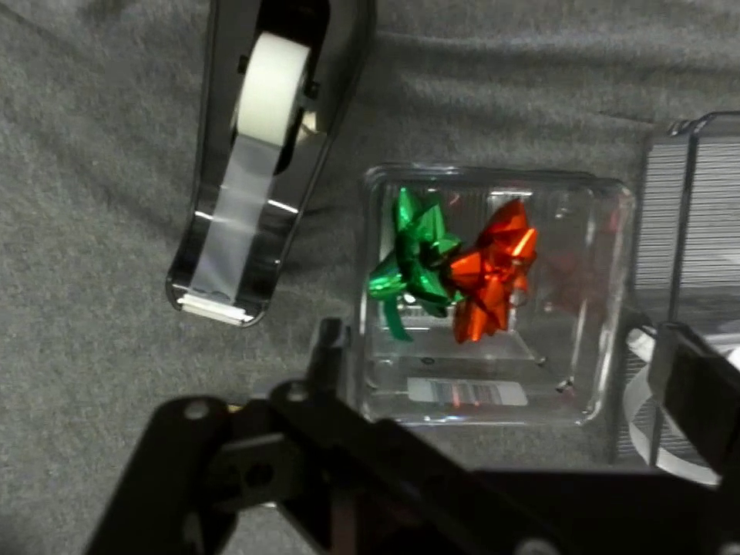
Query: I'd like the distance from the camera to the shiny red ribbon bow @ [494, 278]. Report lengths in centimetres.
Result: 23.5 centimetres.
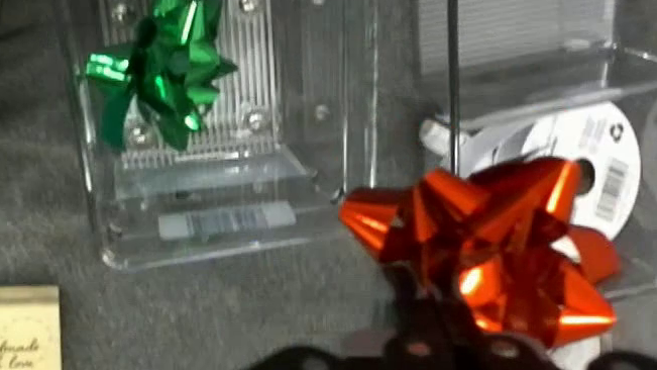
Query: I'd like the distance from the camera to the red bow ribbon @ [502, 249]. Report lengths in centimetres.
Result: 16.3 centimetres.
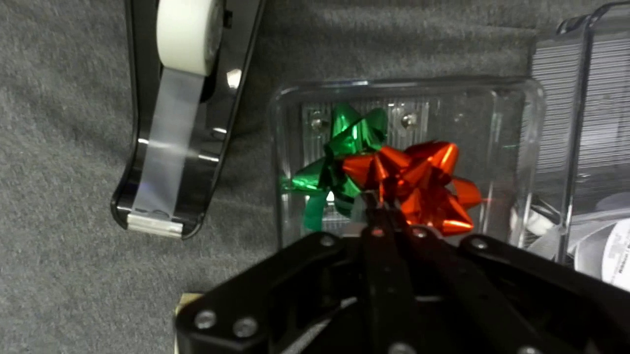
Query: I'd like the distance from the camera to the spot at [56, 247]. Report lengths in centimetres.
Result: 24.5 centimetres.
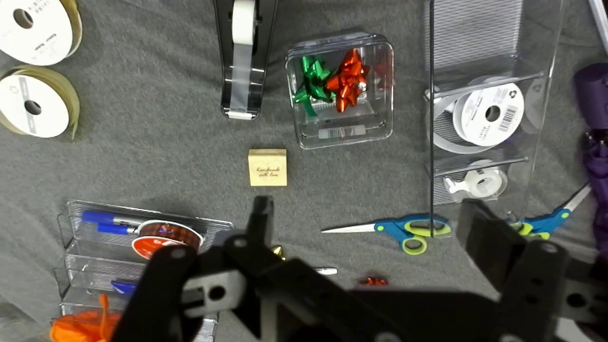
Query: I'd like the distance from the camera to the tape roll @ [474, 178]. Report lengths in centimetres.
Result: 50.0 centimetres.
